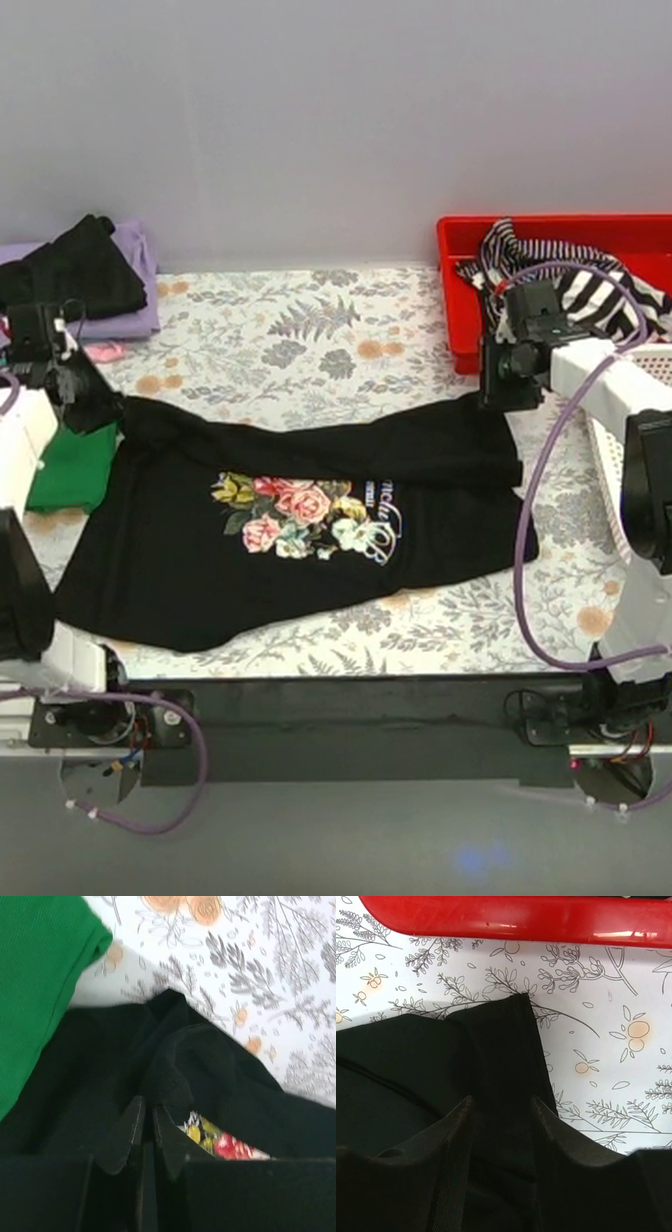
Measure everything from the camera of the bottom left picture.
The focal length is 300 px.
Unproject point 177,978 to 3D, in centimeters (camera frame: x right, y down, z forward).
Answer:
(0.8, -7.3, 26.3)

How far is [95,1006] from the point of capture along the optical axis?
9.47 inches

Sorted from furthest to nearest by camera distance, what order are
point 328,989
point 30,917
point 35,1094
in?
point 328,989, point 35,1094, point 30,917

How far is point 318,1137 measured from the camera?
384 mm

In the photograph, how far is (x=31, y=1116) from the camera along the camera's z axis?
0.233 metres

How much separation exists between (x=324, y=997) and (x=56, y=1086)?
296mm

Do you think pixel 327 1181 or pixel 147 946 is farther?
pixel 147 946

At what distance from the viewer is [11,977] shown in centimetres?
18.9

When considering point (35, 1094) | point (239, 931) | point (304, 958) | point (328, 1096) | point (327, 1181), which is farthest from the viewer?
point (328, 1096)

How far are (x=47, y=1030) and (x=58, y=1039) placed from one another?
0.063 feet

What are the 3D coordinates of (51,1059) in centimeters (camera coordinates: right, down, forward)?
(-9.1, -0.4, 23.1)

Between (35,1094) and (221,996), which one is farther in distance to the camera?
(221,996)

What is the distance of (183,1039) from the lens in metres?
0.262

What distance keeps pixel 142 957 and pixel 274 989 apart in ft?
0.470

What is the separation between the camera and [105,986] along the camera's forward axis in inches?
9.44

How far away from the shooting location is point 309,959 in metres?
0.317

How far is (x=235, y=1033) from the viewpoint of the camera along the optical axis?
306mm

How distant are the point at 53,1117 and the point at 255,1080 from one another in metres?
0.207

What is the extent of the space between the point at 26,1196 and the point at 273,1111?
1.124 ft

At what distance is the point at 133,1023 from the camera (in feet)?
0.809

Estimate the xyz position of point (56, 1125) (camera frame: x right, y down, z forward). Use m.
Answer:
(-0.092, 0.050, 0.242)

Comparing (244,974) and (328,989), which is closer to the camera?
(244,974)

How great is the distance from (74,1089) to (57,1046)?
0.038 m
